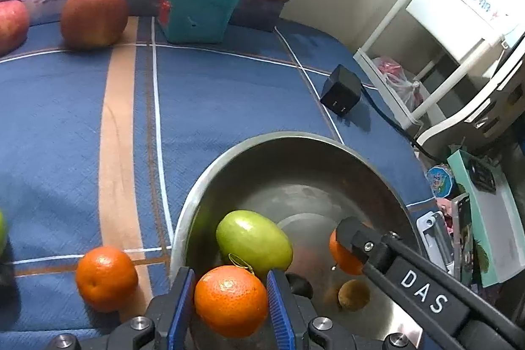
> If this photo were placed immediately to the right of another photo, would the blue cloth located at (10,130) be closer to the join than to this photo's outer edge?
yes
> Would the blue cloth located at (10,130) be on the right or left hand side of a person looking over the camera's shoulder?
left
